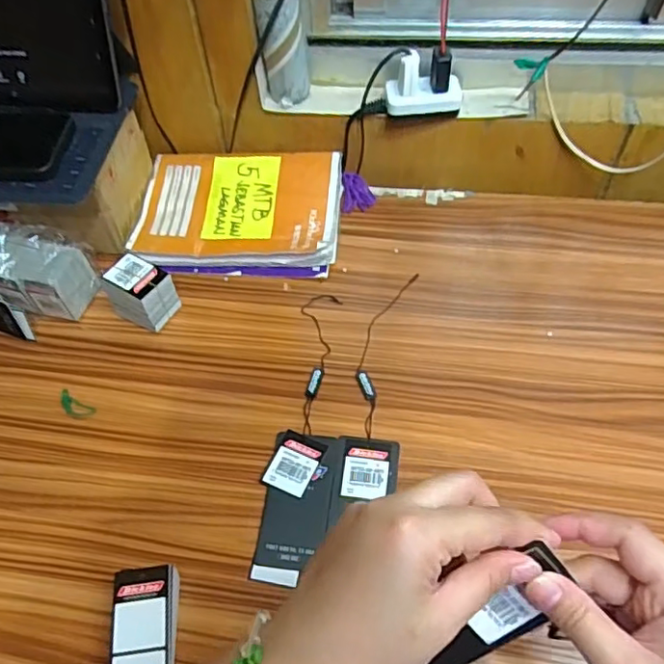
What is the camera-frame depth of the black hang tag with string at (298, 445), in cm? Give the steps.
Edges: (327, 294), (278, 585)
Actual size across the view ≈ 24.4 cm
Apparent size = √((327 − 278)² + (585 − 294)²) = 295 px
Focal length ≈ 590 px
Depth = focal length × actual size ÷ apparent size = 590 × 24.4 ÷ 295 = 48.8 cm
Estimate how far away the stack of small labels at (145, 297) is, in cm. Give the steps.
Edges: (112, 265), (171, 318)
Actual size across the view ≈ 7.3 cm
Apparent size = √((171 − 112)² + (318 − 265)²) = 79 px
Depth = focal length × actual size ÷ apparent size = 590 × 7.3 ÷ 79 = 54.5 cm
